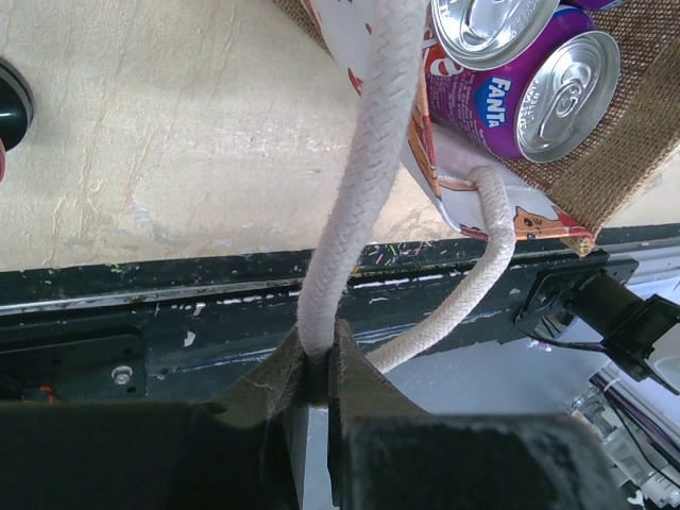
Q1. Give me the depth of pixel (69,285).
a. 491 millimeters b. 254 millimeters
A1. b.

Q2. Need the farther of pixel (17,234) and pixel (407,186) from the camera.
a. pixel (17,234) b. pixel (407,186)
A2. b.

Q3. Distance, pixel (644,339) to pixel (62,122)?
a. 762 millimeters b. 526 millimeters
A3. b.

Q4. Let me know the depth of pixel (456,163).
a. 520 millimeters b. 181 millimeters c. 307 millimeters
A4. b.

